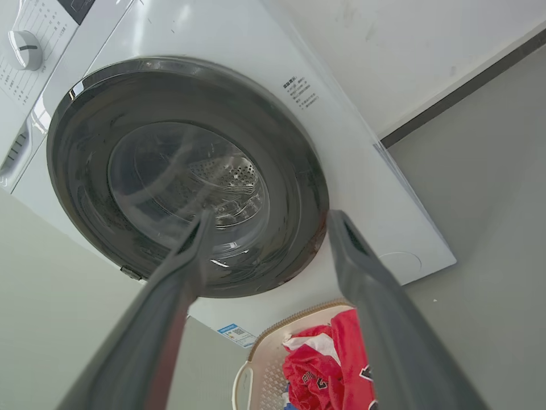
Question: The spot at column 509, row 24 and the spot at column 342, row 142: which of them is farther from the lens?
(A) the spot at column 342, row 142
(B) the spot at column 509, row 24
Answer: B

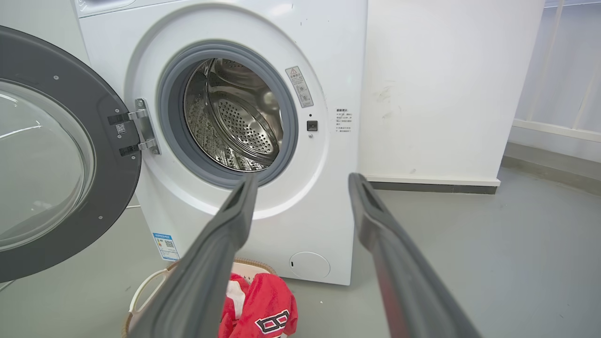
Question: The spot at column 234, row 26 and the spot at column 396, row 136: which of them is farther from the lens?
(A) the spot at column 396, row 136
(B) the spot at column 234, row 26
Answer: A

